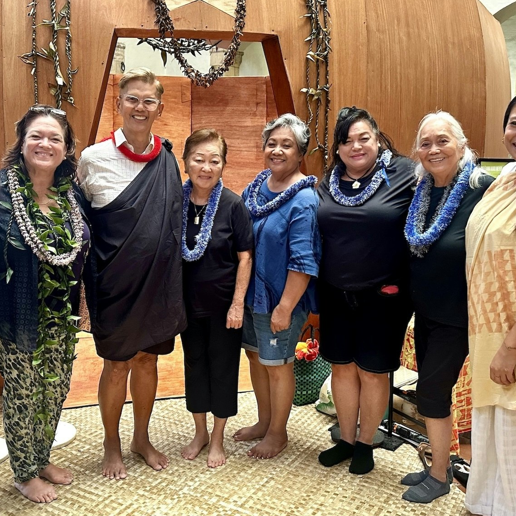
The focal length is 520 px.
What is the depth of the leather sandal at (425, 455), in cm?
228.5
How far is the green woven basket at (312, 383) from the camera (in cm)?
293.8
